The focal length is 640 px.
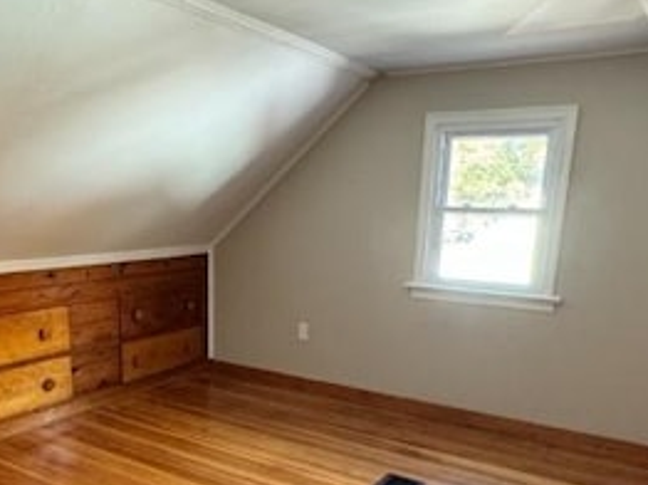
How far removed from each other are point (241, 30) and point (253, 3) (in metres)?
0.23

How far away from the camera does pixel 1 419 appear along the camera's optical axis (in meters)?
3.27

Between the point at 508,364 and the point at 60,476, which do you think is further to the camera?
the point at 508,364

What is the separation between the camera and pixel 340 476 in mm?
2946

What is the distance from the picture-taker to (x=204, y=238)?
179 inches

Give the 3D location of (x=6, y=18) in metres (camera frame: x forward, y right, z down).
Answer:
(1.98, -0.94, -0.64)

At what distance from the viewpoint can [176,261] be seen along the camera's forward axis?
4.43 meters

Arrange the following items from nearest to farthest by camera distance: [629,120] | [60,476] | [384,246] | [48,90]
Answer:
[48,90]
[60,476]
[629,120]
[384,246]

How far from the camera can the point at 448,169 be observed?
12.5 ft

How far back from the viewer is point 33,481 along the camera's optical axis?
107 inches

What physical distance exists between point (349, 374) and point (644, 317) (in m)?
1.69

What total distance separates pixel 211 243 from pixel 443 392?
77.2 inches

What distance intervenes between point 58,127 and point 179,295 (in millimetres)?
2043

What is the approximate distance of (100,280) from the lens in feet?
12.7

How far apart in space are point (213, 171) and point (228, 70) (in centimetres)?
88

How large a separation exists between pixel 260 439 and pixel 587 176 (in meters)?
2.13

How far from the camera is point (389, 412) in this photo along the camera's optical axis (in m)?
3.90

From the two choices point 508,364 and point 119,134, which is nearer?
point 119,134

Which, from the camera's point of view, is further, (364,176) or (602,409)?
(364,176)

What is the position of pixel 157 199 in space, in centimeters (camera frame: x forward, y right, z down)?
(365, -95, -21)

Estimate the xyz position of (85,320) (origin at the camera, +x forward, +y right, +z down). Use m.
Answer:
(3.77, -1.46, 0.49)

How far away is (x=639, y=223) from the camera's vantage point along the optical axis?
332 centimetres

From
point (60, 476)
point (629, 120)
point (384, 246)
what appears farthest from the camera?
point (384, 246)
